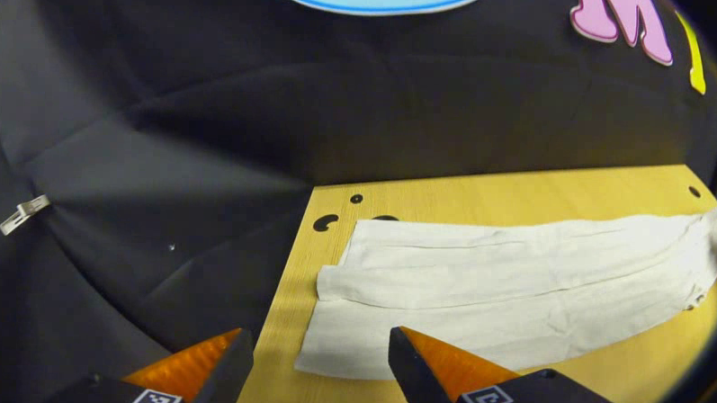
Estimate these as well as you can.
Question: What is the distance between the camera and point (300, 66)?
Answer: 331 mm

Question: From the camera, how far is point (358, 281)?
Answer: 347 mm

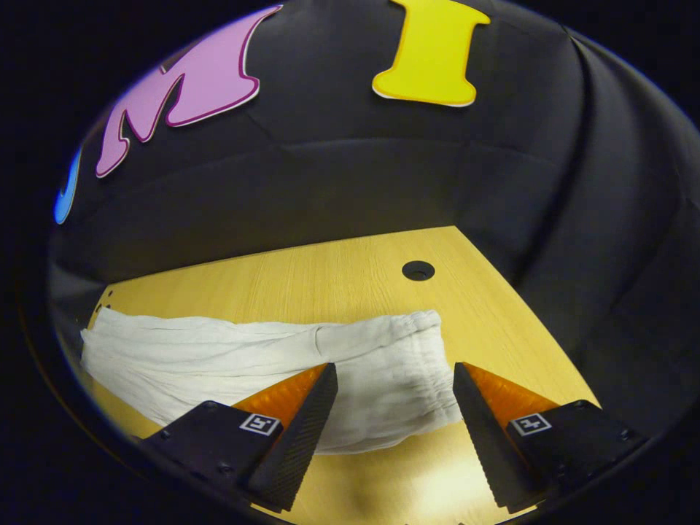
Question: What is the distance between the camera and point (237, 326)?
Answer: 261 mm

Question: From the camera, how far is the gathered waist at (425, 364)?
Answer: 187 mm

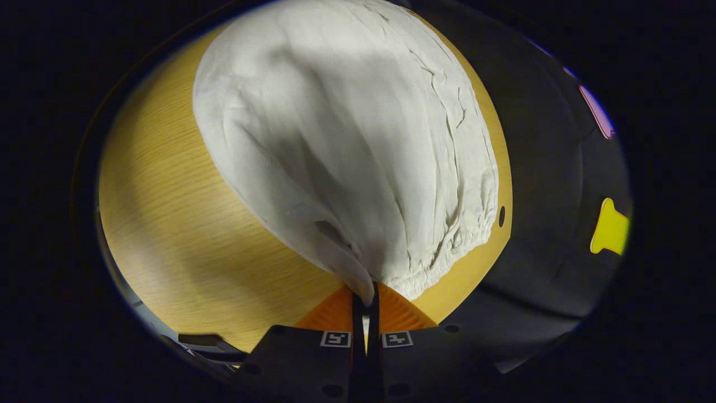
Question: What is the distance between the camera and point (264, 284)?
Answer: 100 mm

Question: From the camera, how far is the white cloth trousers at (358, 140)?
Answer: 116 mm

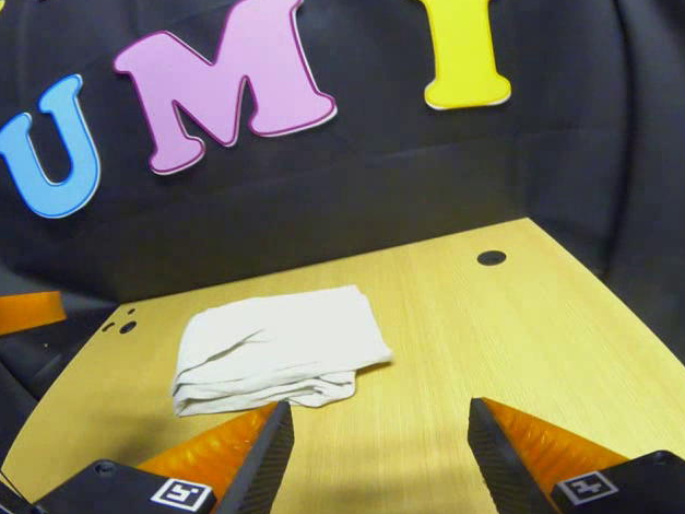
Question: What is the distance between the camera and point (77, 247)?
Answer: 719 mm

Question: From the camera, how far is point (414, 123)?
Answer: 570 mm

